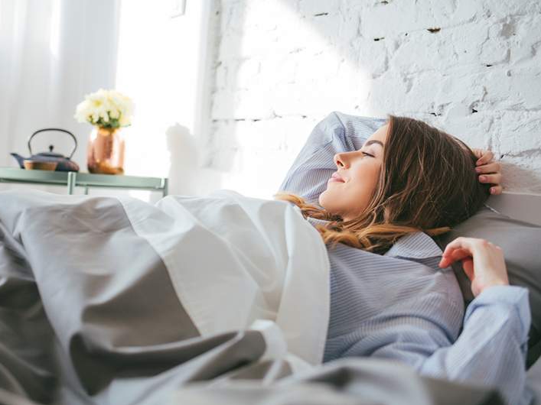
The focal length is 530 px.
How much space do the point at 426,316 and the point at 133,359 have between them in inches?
19.9

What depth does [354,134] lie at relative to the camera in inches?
60.5

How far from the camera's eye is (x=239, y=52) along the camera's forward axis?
7.26 ft

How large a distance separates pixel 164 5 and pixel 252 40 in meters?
0.62

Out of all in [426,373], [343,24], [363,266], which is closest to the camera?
[426,373]

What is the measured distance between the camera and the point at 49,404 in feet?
2.08

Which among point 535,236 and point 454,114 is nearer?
point 535,236

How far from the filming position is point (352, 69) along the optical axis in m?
1.77

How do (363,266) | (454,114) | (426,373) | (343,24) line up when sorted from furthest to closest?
(343,24), (454,114), (363,266), (426,373)

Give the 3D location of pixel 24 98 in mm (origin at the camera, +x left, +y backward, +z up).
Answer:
(1153, -2486, 489)

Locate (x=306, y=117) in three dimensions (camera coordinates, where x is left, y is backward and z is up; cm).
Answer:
(-13, -193, 31)

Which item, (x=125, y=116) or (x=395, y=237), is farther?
(x=125, y=116)

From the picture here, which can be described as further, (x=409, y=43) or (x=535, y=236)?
(x=409, y=43)

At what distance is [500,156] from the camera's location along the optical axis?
1.39m

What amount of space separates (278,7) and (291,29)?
0.12m

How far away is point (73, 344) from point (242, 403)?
31 centimetres

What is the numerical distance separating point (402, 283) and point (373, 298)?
0.07 metres

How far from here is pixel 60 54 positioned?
2559mm

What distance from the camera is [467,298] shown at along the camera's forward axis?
1021 mm

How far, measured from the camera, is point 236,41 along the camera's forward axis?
7.32 feet

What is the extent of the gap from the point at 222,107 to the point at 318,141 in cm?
82

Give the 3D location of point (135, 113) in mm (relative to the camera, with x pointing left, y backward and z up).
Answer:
(681, -2694, 451)

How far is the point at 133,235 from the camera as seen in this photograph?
36.4 inches
